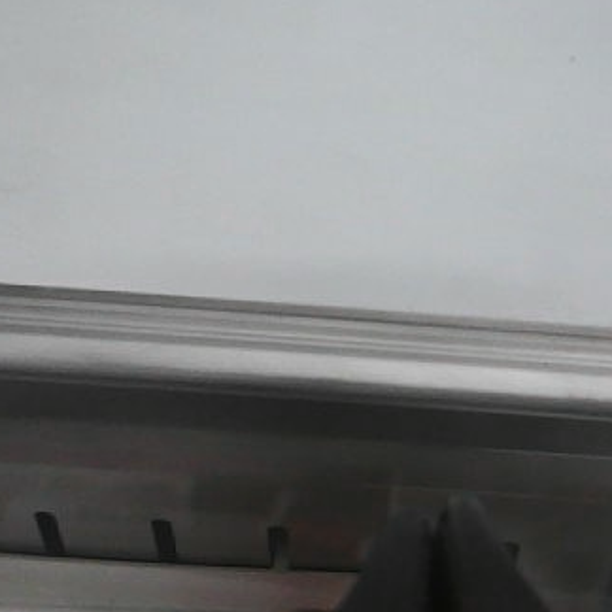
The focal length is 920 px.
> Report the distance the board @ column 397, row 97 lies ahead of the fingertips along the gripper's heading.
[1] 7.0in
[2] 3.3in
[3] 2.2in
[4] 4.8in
4
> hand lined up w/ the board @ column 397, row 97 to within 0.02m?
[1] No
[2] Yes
1
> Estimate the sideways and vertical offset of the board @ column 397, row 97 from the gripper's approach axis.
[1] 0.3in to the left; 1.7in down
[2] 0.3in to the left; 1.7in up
2
